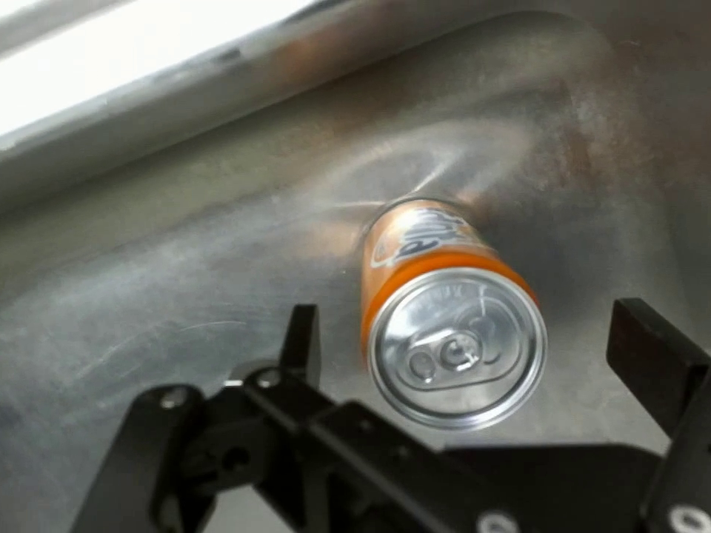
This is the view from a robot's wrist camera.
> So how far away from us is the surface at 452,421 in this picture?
165 millimetres
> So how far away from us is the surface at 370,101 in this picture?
222 millimetres
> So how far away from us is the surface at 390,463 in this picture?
83 millimetres
